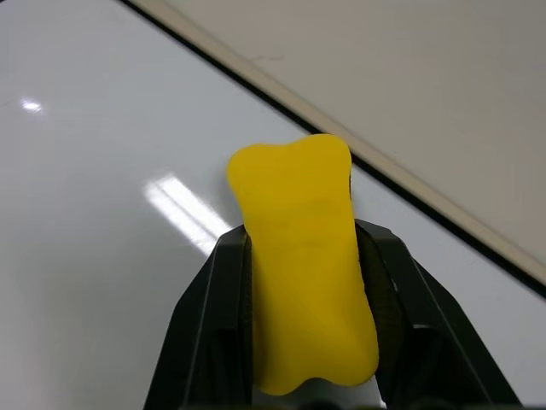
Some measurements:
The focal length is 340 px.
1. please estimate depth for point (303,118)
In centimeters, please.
12.3 centimeters
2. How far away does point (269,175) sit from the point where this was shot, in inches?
3.7 inches
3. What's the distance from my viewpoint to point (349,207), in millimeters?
88 millimeters
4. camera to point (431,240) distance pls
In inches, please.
4.0 inches
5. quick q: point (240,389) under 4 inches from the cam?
Yes
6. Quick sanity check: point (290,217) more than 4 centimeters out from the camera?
Yes
